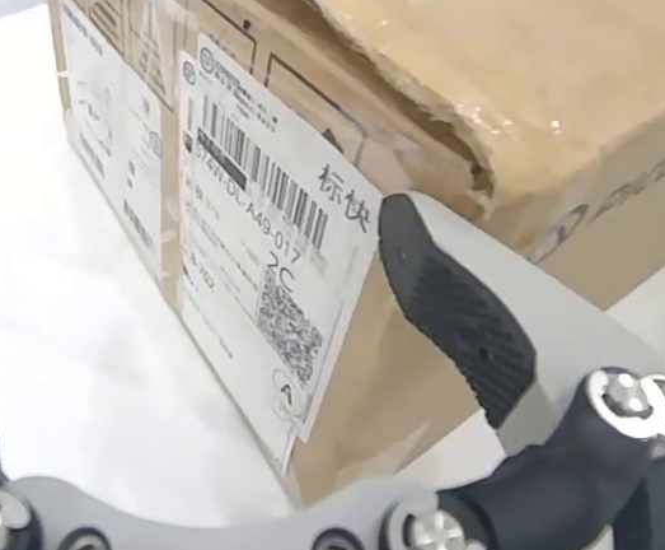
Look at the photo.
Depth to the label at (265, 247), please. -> ~0.173 m
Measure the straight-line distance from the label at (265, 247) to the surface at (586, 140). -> ~0.085 m
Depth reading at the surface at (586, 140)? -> ~0.123 m
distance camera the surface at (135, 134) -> ~0.216 m
